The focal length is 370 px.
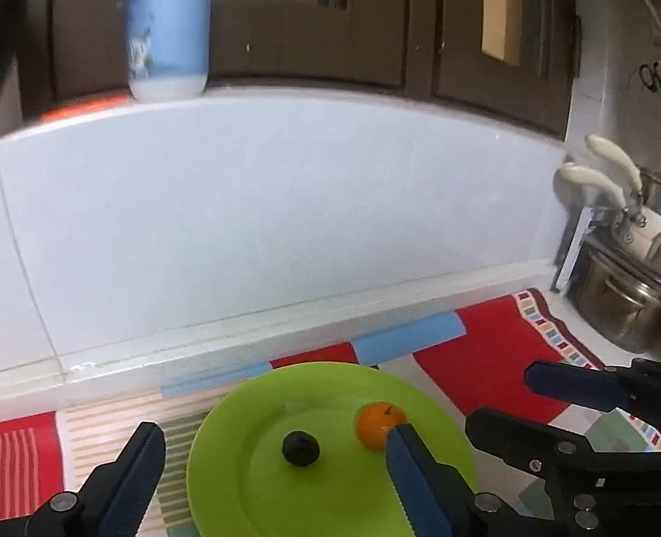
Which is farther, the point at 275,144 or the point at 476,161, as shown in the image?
the point at 476,161

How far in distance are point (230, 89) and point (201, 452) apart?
0.928 feet

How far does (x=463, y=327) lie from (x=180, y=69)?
398mm

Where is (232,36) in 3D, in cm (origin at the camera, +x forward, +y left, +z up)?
(27.1, 7.4, 20.7)

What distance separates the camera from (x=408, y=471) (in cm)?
9.1

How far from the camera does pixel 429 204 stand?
0.374 m

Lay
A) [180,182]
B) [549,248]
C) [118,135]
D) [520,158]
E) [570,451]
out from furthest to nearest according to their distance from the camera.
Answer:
[549,248], [520,158], [180,182], [118,135], [570,451]

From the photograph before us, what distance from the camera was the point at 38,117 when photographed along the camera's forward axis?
0.200 meters

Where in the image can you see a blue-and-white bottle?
(167, 12)

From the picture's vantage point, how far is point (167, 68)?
21.0 cm

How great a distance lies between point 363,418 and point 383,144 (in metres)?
0.229

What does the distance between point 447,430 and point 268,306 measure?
19.4 cm

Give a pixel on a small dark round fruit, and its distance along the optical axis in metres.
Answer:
(301, 449), 0.244 metres

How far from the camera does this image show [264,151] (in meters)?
0.265

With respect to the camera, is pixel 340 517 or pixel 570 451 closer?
pixel 570 451

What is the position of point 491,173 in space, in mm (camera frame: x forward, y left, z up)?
(399, -190, 116)

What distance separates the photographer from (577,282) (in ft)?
1.802

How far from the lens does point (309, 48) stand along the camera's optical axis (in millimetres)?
308

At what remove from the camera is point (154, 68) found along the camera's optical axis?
0.678 ft
